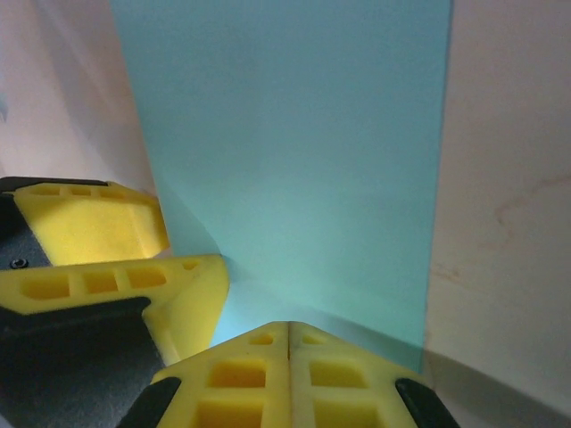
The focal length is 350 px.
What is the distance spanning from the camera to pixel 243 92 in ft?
0.306

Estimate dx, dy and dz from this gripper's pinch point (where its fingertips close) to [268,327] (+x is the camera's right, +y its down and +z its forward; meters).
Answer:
(-0.005, -0.006, -0.008)

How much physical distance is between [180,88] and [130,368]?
0.082 m

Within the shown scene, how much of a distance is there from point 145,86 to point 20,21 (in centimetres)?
16.2

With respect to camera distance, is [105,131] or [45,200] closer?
[45,200]

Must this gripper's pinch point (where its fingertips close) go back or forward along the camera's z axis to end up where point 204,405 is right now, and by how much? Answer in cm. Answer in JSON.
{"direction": "back", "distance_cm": 3.5}

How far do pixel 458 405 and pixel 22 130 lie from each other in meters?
0.407

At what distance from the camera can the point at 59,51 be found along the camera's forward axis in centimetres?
18.5

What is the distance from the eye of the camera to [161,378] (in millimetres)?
64

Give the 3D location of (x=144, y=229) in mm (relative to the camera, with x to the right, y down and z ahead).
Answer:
(-62, 7, 156)

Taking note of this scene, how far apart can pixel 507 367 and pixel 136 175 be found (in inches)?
6.38

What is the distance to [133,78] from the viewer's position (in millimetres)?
129

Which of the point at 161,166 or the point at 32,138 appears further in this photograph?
the point at 32,138

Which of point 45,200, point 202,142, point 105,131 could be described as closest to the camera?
point 202,142

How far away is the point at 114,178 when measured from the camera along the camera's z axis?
0.637 feet

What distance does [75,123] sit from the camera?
21.0cm

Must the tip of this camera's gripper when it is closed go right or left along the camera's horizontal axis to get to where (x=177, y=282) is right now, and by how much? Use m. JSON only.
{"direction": "left", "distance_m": 0.031}

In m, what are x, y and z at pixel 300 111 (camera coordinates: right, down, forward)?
(0.004, -0.025, 0.083)

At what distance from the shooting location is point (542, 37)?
0.048m

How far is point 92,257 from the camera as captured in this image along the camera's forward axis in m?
0.149

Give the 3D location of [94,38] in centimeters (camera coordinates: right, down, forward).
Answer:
(-8.2, -7.6, 14.9)

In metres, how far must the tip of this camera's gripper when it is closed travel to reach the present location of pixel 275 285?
0.025

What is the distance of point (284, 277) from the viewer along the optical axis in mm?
111

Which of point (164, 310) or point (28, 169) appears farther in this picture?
point (28, 169)

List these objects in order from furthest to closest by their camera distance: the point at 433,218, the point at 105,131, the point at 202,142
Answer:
the point at 105,131 > the point at 202,142 > the point at 433,218

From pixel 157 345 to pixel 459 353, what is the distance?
0.071 m

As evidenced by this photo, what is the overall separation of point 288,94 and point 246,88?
0.56 inches
